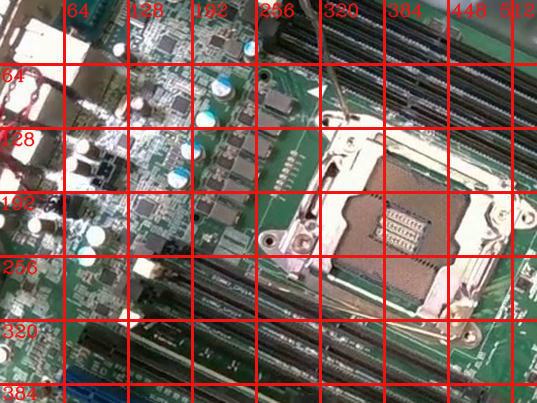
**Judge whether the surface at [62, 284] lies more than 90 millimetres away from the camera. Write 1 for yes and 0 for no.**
1

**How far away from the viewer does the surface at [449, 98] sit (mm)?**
202 millimetres

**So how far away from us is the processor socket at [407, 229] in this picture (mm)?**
203 millimetres

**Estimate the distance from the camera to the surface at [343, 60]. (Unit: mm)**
207 millimetres

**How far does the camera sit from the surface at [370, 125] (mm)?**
204 millimetres

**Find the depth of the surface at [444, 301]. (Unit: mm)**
194 millimetres

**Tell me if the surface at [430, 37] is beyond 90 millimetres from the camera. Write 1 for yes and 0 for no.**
1

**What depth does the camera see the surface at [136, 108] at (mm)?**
198 millimetres

